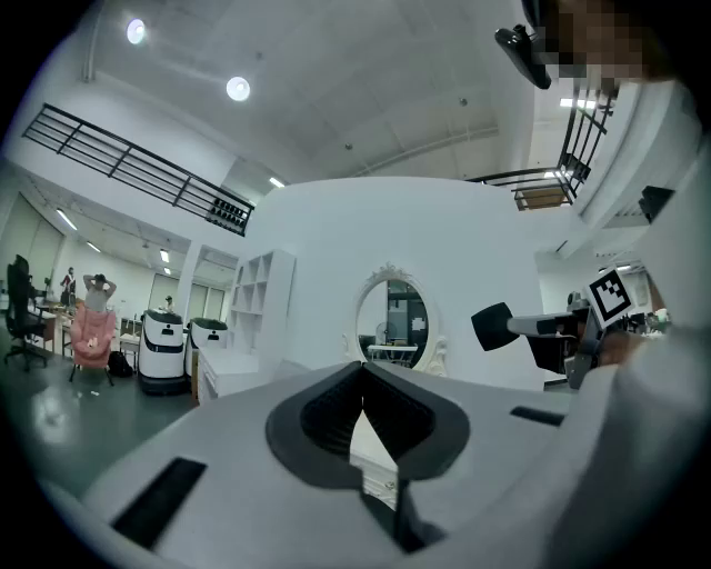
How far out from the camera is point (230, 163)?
9.837 ft

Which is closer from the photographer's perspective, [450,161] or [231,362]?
[231,362]

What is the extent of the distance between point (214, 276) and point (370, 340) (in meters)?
5.955

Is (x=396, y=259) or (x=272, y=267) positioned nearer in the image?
(x=396, y=259)

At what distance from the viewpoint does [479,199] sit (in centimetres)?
84.9

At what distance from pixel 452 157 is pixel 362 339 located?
5.840 m

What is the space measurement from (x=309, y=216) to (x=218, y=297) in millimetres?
6771

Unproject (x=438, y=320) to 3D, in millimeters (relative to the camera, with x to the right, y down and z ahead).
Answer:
(426, 205, 823)

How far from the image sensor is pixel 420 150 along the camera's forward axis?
13.505 ft

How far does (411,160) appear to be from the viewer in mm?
4447

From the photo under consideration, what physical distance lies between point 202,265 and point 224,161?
2.745 m

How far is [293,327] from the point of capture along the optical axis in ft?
4.756

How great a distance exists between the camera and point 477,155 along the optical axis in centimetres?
368.9

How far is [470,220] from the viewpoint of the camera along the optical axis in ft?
2.816

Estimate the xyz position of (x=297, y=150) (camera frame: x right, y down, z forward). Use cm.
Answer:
(-183.3, -400.0, 416.9)

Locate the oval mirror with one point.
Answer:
(391, 323)

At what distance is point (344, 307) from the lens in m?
1.192

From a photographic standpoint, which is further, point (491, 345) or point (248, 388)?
point (248, 388)
